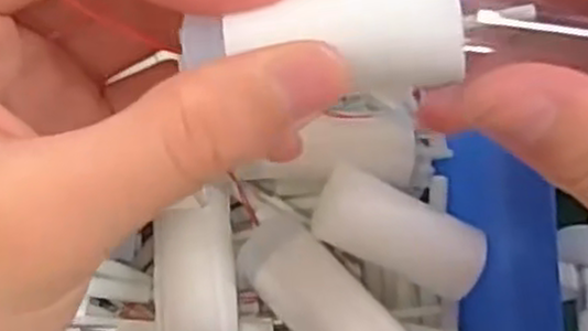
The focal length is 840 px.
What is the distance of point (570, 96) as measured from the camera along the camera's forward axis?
5.66 inches

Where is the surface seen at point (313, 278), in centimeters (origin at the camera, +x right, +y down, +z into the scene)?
(0.4, 2.7, 21.1)

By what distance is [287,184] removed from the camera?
0.235 meters

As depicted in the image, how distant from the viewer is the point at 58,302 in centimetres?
13.9

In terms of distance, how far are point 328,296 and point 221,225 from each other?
0.107ft

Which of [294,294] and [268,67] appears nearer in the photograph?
[268,67]

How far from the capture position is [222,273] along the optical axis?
211mm

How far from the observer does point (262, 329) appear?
0.727 feet

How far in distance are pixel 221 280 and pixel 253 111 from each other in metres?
0.082

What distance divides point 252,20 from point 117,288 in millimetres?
109

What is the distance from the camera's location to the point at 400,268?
21.8 centimetres

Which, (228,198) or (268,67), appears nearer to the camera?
(268,67)

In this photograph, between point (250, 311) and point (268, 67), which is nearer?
point (268, 67)

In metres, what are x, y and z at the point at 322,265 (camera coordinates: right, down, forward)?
(0.006, 0.024, 0.212)

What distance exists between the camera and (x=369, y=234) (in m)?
0.219

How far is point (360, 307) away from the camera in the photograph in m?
0.209

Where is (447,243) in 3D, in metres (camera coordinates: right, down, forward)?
(0.038, 0.019, 0.219)

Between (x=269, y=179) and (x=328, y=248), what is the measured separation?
30mm

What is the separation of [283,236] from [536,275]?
0.062 meters

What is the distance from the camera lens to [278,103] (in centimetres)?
13.8

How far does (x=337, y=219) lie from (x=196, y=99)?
0.094 metres
